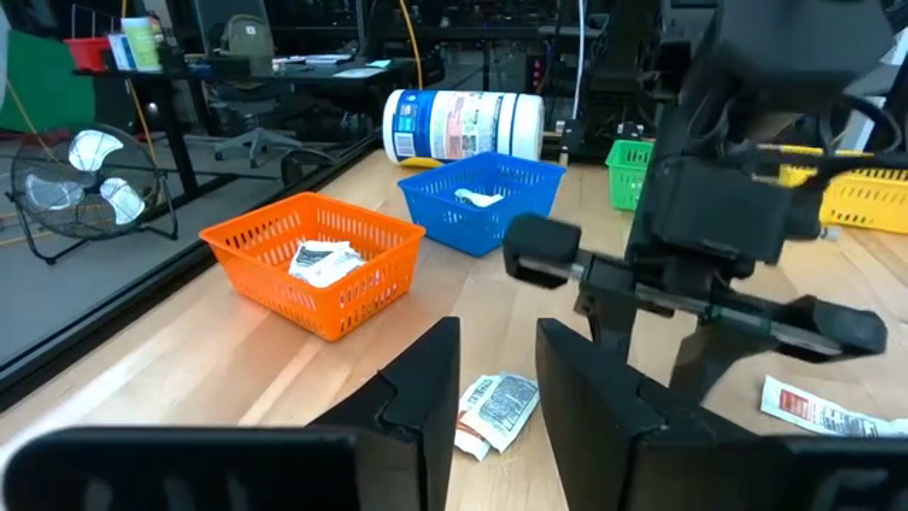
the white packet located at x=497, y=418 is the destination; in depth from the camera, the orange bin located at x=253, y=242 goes closer
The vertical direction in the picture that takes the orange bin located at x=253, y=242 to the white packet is down.
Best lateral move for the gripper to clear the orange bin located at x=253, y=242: right.
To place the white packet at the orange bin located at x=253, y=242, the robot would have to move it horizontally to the left in the image.
